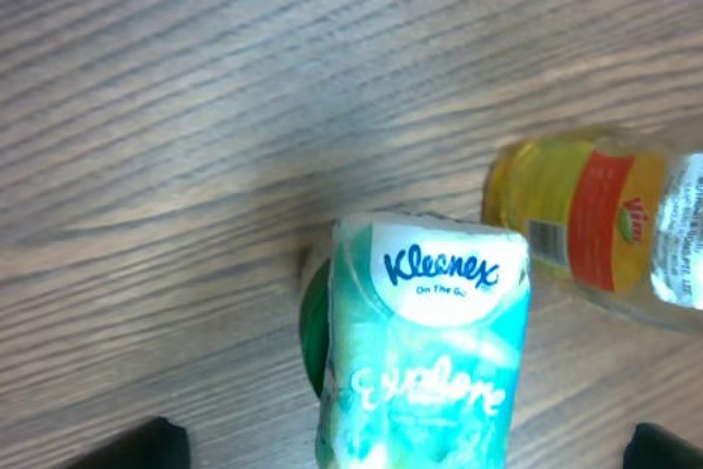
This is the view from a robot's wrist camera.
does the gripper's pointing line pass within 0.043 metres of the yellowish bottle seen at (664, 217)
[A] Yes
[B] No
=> [B]
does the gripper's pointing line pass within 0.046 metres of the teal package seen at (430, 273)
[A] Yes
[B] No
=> [A]
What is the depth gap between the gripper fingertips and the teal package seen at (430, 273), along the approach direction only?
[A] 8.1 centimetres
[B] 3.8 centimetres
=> [B]
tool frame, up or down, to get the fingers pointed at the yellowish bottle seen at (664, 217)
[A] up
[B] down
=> [A]
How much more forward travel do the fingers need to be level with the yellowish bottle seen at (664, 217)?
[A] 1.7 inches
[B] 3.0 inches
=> [A]
